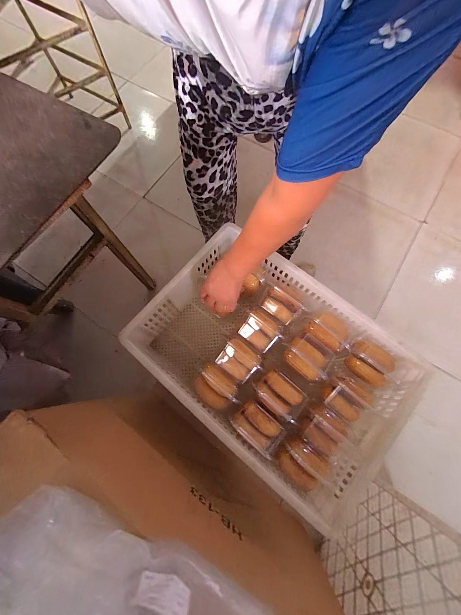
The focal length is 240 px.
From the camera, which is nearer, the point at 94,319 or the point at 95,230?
the point at 95,230

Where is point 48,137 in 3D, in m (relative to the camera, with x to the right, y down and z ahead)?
(-0.279, -0.260, 0.369)

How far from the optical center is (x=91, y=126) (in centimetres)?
36.6

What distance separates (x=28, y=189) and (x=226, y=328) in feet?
1.687

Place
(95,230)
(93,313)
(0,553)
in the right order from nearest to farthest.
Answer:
(0,553) < (95,230) < (93,313)

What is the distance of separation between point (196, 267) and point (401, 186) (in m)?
1.223

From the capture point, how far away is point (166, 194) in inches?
48.39

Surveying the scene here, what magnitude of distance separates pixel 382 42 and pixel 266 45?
0.097 meters

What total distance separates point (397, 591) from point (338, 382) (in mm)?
395

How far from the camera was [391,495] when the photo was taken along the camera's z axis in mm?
624

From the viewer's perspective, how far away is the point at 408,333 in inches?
40.55

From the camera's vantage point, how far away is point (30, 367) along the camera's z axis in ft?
2.063

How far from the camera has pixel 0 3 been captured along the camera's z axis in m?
1.002

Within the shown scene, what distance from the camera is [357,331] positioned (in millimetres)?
622

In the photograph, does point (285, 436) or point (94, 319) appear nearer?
point (285, 436)

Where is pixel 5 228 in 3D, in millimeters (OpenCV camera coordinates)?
(-307, -107, 328)

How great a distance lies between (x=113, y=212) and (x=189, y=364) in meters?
0.815

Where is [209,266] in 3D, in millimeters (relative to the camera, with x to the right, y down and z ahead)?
(-61, -118, 694)

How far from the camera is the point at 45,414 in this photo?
35.9cm

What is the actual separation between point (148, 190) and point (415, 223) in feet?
4.345

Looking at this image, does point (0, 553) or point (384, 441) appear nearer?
point (0, 553)

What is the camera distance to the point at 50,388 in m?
0.684

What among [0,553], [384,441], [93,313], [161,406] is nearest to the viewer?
[0,553]
